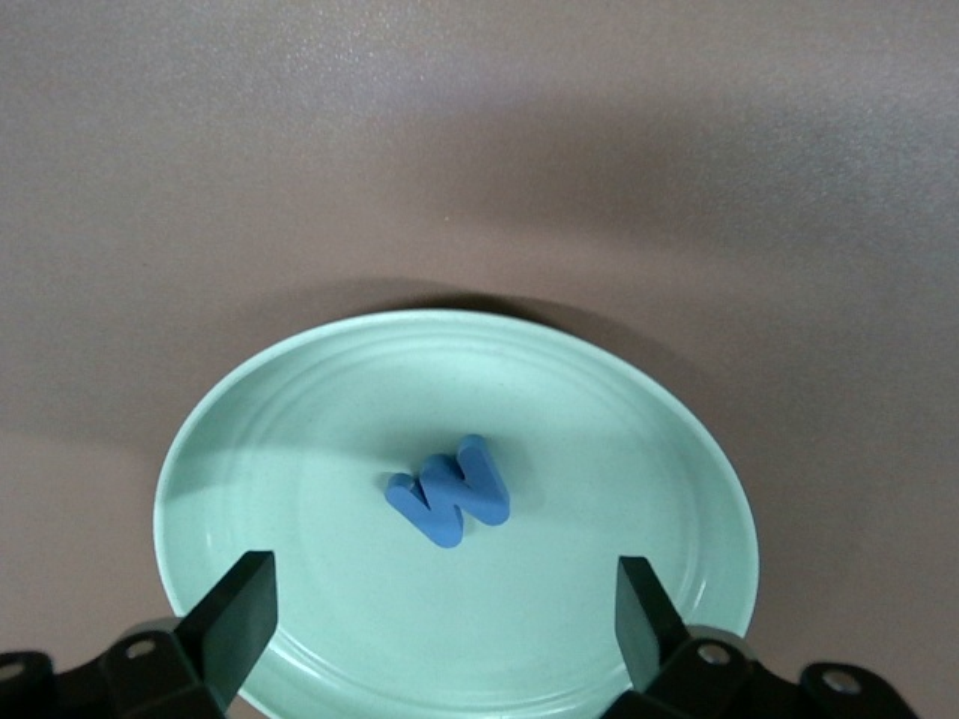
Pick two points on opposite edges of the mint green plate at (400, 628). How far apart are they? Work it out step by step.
Actual size ≈ 18.7 cm
Edge pixels: (154, 516), (748, 511)
Apparent size = √((748 − 154)² + (516 − 511)²) = 594 px
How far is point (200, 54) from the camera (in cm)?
15.7
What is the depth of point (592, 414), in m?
0.19
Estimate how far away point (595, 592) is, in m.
0.22
